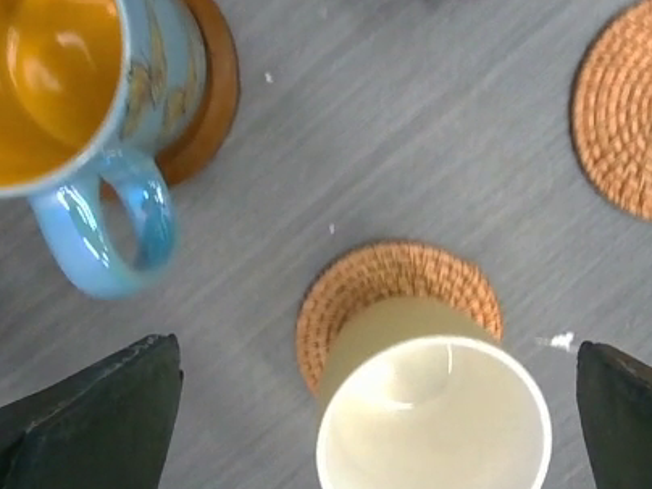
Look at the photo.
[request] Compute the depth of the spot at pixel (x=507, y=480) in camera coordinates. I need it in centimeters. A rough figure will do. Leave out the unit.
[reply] 24
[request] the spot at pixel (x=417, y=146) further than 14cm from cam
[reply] yes
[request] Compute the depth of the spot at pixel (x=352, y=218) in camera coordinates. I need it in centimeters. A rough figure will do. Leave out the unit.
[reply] 33
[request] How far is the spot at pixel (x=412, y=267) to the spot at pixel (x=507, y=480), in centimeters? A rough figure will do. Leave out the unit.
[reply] 11
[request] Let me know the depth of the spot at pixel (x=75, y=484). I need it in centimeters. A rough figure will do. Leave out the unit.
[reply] 10
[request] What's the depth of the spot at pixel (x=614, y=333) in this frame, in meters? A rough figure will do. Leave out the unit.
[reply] 0.34
